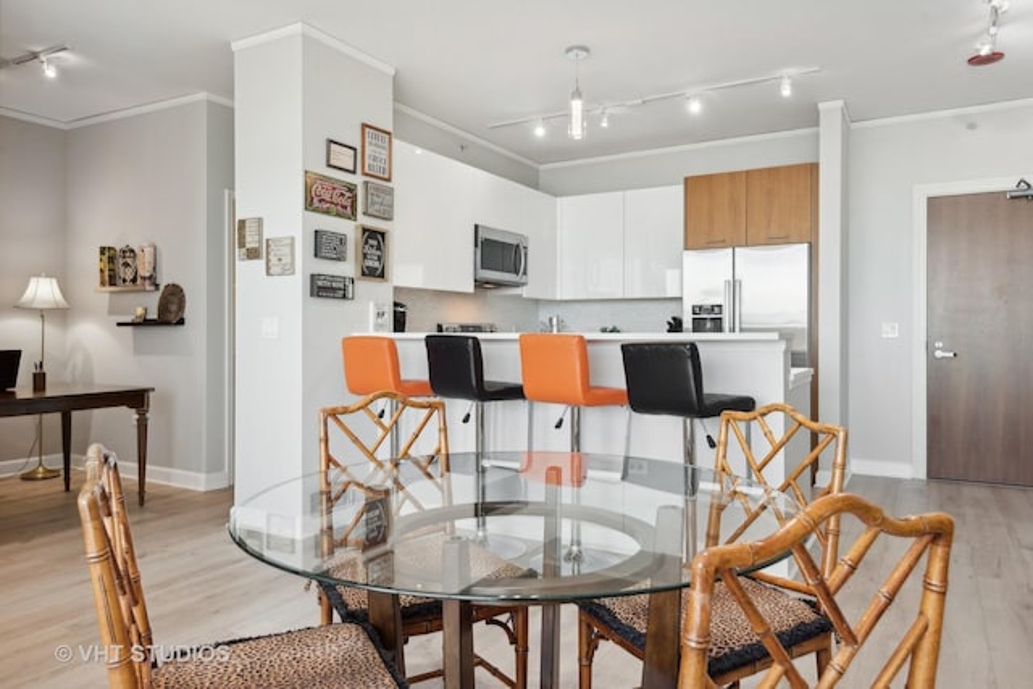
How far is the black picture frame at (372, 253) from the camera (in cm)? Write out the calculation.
Opposite edges: (373, 227), (370, 279)
Actual size ≈ 30.7 cm
Size in the image = √((373 - 370)² + (279 - 227)²) = 52 px
Focal length ≈ 720 px
Depth = focal length · actual size / size in the image = 720 · 30.7 / 52 = 425.1 cm
